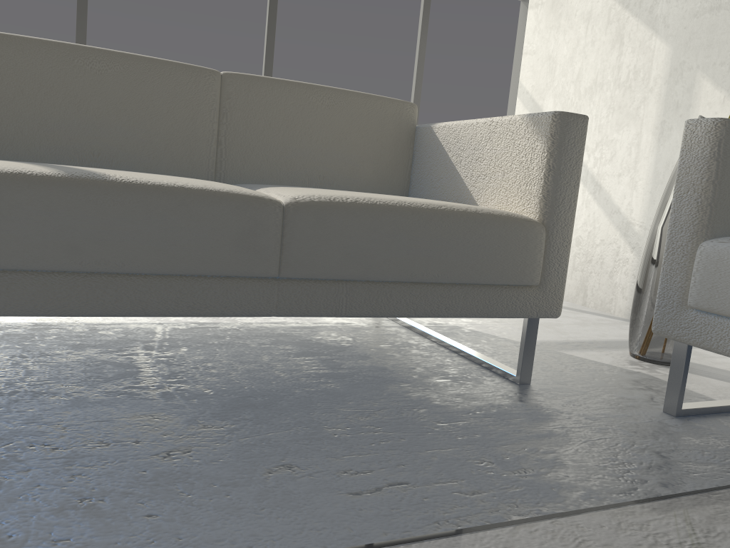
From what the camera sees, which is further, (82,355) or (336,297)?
(82,355)

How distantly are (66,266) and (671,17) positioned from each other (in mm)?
2227

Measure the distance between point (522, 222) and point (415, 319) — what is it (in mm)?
765

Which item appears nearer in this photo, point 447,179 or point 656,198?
point 447,179

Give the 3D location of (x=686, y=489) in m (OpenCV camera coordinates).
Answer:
(0.47, 0.32, 0.93)

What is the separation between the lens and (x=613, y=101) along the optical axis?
250 centimetres

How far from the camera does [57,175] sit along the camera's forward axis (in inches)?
37.0

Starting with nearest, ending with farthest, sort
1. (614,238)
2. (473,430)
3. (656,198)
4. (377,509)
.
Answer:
(377,509)
(473,430)
(656,198)
(614,238)

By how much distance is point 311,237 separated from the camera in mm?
1101

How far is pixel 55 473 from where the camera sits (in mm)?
798

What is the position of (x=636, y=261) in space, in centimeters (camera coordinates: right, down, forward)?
(102, -5, 238)

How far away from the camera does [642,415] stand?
4.13ft

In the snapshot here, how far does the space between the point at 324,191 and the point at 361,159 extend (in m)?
0.57

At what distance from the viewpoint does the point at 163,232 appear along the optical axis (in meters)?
1.00

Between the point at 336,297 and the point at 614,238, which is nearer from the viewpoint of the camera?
the point at 336,297

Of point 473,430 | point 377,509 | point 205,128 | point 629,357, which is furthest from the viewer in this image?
point 629,357

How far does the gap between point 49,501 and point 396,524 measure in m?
0.40

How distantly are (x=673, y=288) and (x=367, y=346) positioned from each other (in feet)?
2.33

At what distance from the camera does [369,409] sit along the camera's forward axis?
44.8 inches

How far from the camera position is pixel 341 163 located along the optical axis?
1.74m

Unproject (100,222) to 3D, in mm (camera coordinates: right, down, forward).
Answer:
(-399, -78, 955)

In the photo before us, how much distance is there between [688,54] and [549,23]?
2.65ft

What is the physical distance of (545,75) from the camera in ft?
9.41
